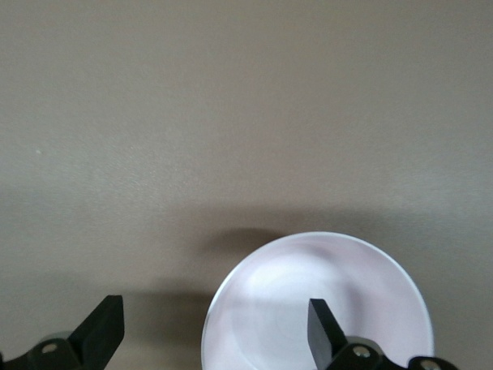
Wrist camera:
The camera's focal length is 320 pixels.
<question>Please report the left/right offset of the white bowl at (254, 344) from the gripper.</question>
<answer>Right: 0.8 in.</answer>
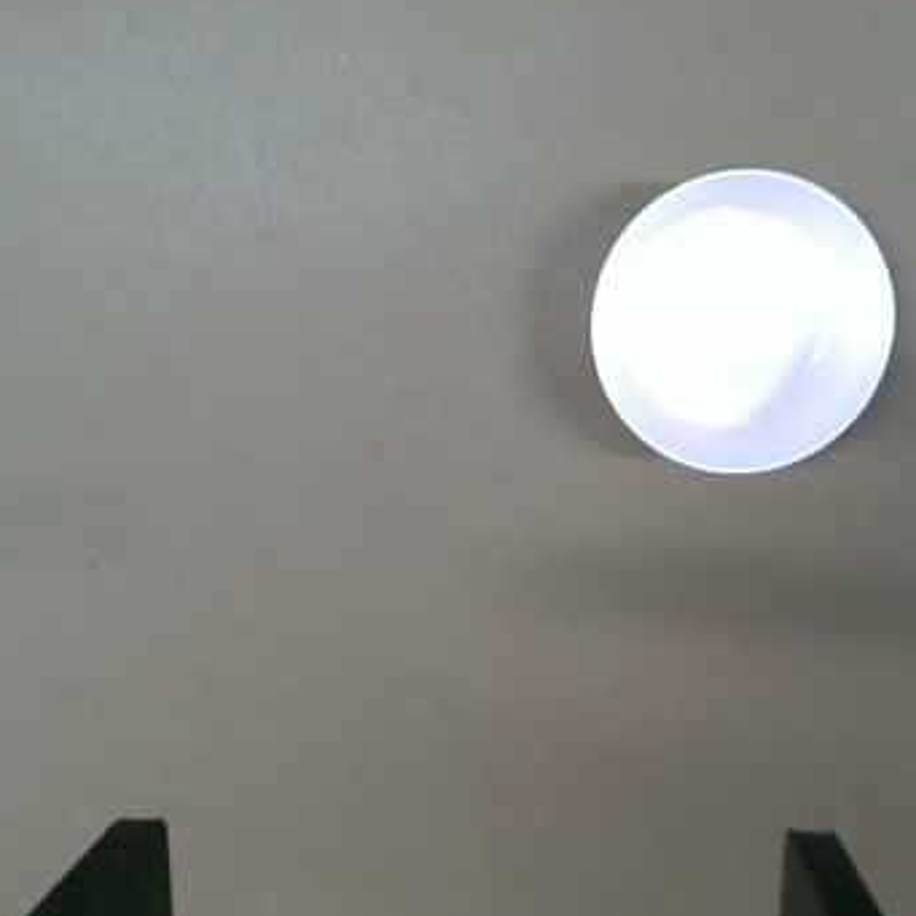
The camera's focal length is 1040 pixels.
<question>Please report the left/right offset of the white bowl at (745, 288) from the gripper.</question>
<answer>Right: 3.8 in.</answer>
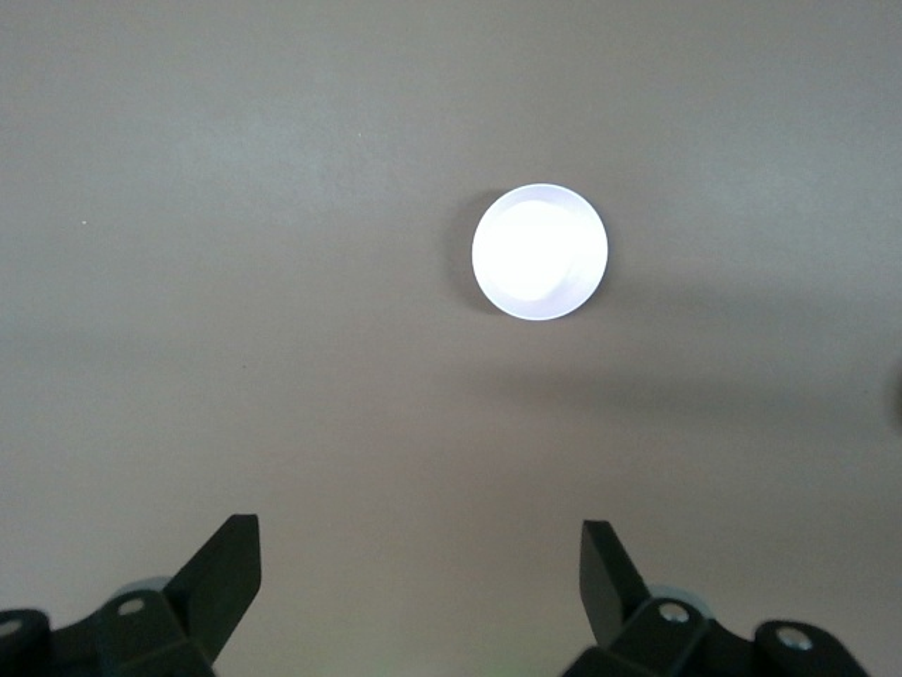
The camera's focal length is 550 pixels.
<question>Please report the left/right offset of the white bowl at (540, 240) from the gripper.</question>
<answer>Right: 3.5 in.</answer>
